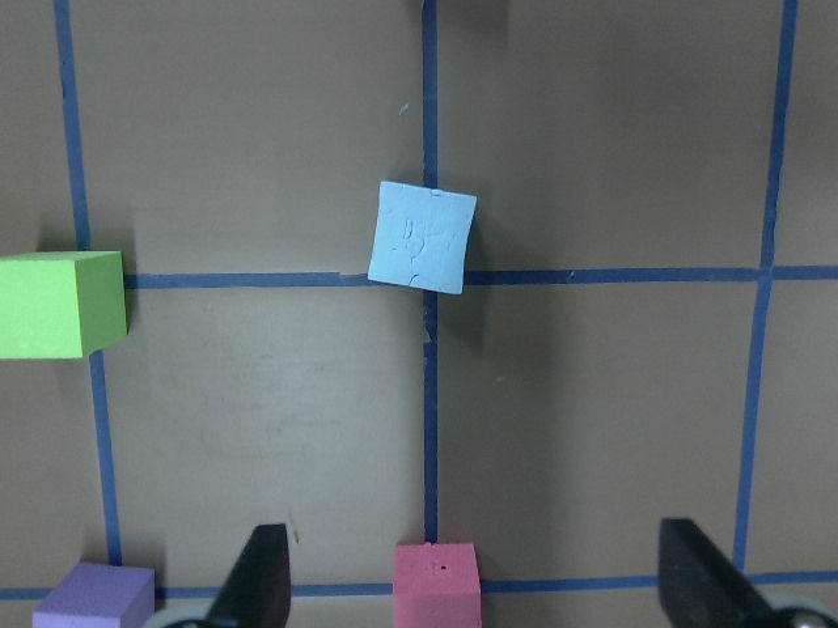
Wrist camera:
Relative to the gripper, how far over to the left or right is the pink cube seen at (435, 581) (meters)? -> 0.005 metres to the left
Homework: given the wrist camera view, must the robot's hand move up or down to point directly at the pink cube seen at (435, 581)? -> down
How far does the arm still need to advance before the fingertips are even with the pink cube seen at (435, 581) (meters)? -> ~0.245 metres
